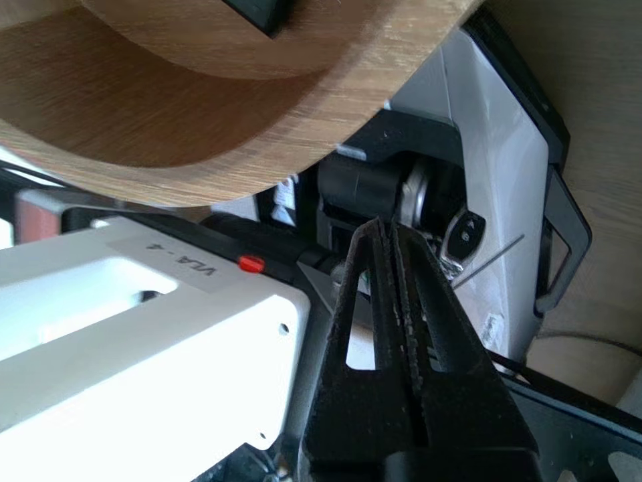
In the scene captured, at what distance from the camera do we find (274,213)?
29.69 inches

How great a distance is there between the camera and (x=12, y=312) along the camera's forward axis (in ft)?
0.842

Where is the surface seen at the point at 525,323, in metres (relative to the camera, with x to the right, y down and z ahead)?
(0.284, 0.114, 0.582)

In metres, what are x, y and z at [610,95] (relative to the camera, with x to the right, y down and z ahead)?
(0.399, -0.201, 0.568)

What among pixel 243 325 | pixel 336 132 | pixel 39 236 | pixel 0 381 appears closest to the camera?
pixel 336 132

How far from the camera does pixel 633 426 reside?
232 millimetres

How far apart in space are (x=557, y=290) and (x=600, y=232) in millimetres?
204

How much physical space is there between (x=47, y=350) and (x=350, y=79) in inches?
7.43

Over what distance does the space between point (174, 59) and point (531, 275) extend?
1.543ft

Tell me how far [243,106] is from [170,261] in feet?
0.464

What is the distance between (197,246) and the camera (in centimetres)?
35.6

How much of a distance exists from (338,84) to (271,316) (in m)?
0.215

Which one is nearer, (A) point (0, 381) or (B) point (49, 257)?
(A) point (0, 381)

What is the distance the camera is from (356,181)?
26.73 inches

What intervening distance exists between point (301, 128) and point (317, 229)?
0.631m

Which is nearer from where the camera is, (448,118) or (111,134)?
(111,134)

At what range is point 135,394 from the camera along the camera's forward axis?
8.27 inches

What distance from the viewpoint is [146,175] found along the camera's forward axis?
188mm

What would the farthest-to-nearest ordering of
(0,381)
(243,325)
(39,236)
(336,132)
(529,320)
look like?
(529,320) > (39,236) > (243,325) > (0,381) > (336,132)

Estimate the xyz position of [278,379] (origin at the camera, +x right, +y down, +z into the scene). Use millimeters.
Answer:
(-32, 104, 324)

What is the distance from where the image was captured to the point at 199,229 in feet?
1.272

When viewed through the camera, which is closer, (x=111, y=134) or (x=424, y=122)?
(x=111, y=134)

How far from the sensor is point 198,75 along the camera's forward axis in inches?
11.20
